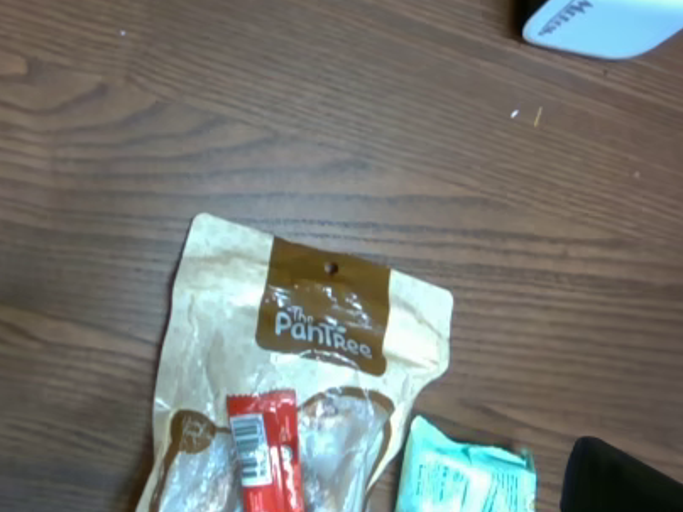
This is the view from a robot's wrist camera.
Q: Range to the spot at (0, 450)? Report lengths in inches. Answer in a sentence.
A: The photo places the spot at (0, 450) at a depth of 9.4 inches.
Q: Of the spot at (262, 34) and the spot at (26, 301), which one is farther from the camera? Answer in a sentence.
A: Of the spot at (26, 301) and the spot at (262, 34), the one sitting further away is the spot at (262, 34).
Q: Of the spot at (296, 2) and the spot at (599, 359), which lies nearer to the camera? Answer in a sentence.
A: Of the spot at (296, 2) and the spot at (599, 359), the shallower in depth is the spot at (296, 2).
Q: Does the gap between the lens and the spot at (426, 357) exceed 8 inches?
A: yes
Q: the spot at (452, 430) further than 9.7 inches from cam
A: yes
